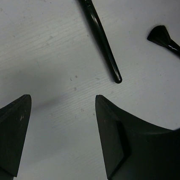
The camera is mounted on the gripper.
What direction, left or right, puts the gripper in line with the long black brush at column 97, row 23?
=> right
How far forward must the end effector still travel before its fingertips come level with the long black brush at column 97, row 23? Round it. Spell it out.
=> ten centimetres
